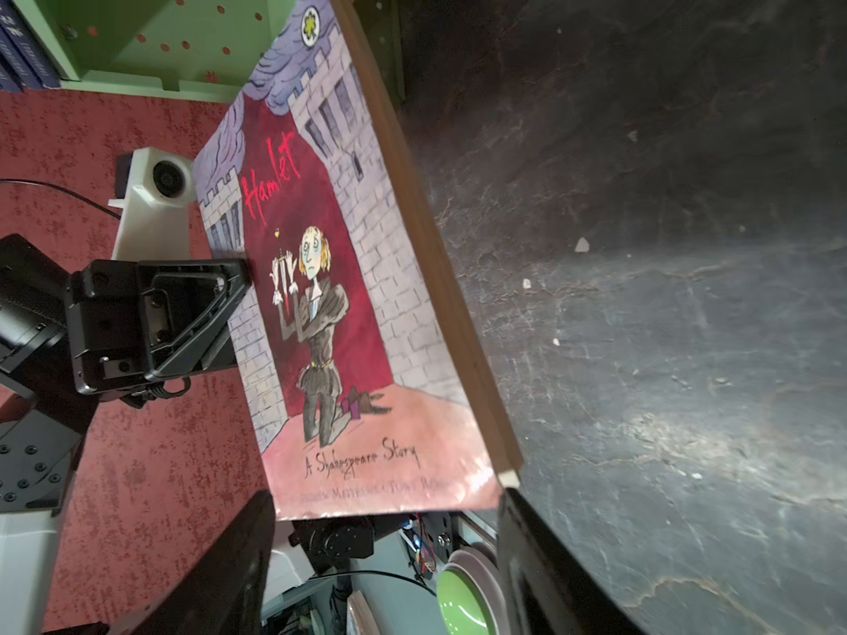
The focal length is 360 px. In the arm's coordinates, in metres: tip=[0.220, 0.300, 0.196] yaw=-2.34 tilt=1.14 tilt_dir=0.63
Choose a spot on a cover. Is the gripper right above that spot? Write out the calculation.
Cover: at (363, 419)
Spot straight below the gripper: (502, 459)
Error right in the image ≈ -0.050 m
Error up in the image ≈ -0.009 m (as if seen from straight overhead; perspective puts the point's pixel above the landing spot)
Image right, in the arm's axes = (cos(yaw), sin(yaw)) = (cos(-2.34), sin(-2.34)) = (-0.696, -0.718)
Image up, in the arm's axes = (-sin(yaw), cos(yaw)) = (0.718, -0.696)
Move = error right * image right + error up * image up = -0.050 * (-0.696, -0.718) + (-0.009) * (0.718, -0.696) = (0.028, 0.042) m
Goal = tip + move = (0.220, 0.300) + (0.028, 0.042) = (0.248, 0.342) m
Distance to move = sqrt(0.028^2 + 0.042^2) = 0.050 m
Lined up (within 0.02 m)? 0.050 >= 0.02, so no
